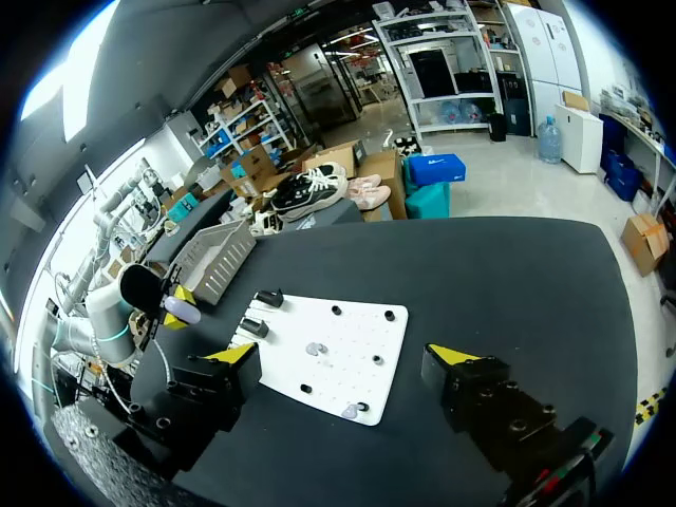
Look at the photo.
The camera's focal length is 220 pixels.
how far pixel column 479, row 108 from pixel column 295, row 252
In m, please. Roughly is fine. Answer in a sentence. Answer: As the crow flies, pixel column 479, row 108 to pixel column 295, row 252 is 3.03 meters.
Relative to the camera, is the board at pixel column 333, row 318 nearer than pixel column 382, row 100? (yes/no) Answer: yes
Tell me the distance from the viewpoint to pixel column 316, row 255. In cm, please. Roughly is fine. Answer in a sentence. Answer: The camera sees pixel column 316, row 255 at a depth of 45 centimeters.
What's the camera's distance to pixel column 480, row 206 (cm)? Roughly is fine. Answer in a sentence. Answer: From where the picture was taken, pixel column 480, row 206 is about 136 centimeters away.
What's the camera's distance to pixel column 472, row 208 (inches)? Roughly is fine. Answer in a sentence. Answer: From the viewpoint of this photo, pixel column 472, row 208 is 54 inches away.
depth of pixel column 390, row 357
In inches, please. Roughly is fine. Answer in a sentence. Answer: The camera is separated from pixel column 390, row 357 by 10 inches.
